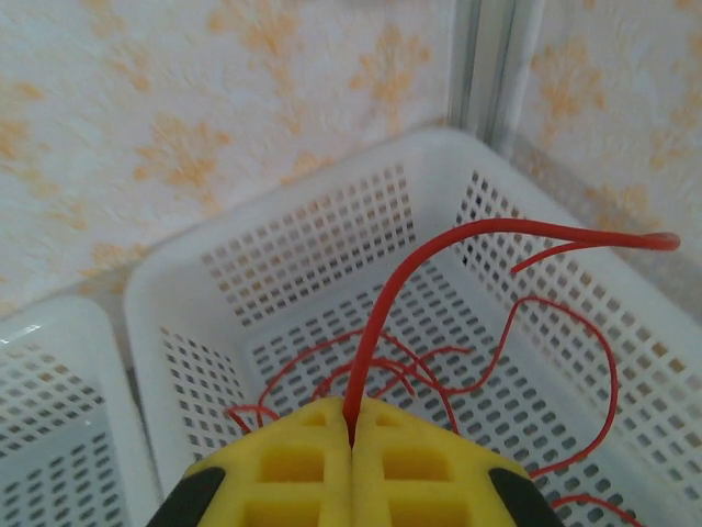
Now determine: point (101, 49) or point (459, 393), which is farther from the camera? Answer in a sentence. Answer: Point (459, 393) sits farther back.
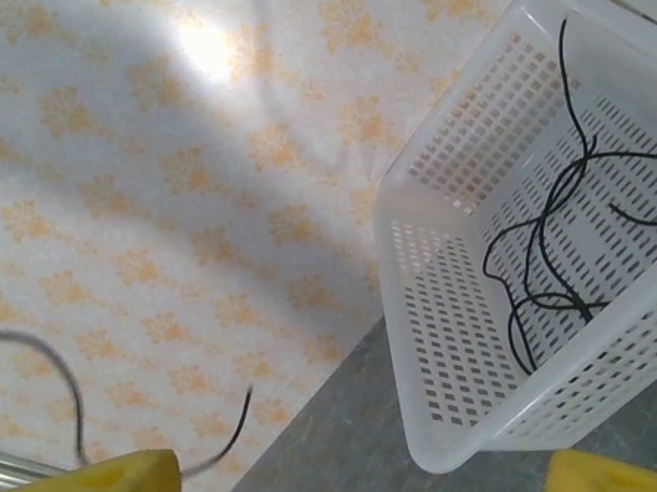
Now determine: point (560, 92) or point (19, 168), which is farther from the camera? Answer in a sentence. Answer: Point (19, 168) sits farther back.
